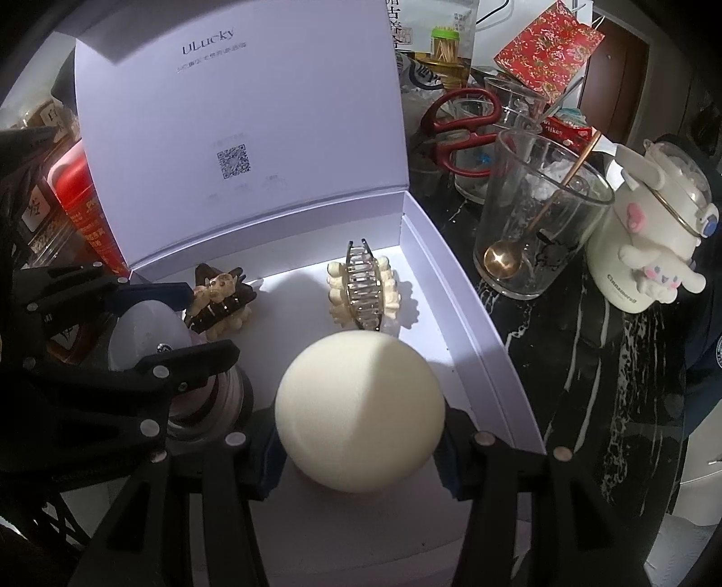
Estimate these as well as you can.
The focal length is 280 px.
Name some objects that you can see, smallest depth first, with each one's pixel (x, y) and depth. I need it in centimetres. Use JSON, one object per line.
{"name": "clear drinking glass", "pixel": [527, 202], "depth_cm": 13.0}
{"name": "gold spoon", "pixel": [502, 260], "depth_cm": 18.0}
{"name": "clear drinking glass", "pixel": [478, 158], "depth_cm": 19.1}
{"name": "red handled scissors", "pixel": [441, 153], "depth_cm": 20.0}
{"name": "clear drinking glass", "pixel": [425, 176], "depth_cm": 22.0}

